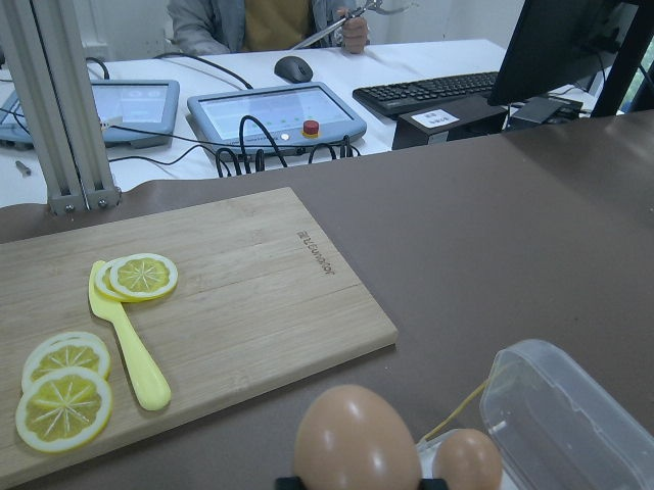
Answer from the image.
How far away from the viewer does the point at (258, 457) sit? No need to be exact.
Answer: 0.34 m
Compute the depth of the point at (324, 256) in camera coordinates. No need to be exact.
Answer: 0.49 m
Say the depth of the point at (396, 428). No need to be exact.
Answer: 0.15 m
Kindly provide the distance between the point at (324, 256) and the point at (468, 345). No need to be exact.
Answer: 0.16 m
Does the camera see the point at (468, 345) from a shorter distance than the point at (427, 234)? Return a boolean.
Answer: true
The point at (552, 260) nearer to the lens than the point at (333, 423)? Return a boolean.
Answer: false
